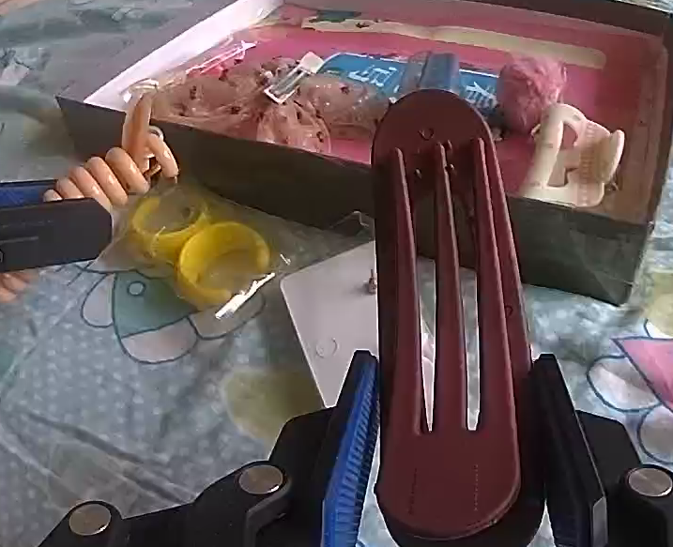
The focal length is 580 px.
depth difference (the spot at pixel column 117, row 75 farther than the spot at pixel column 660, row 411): 16.3cm
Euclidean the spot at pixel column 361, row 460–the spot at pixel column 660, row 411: 11.4cm
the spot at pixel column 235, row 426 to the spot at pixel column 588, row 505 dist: 13.3cm
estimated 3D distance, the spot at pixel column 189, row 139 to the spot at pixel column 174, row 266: 5.7cm
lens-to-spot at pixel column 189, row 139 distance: 24.1cm
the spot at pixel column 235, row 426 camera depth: 18.3cm
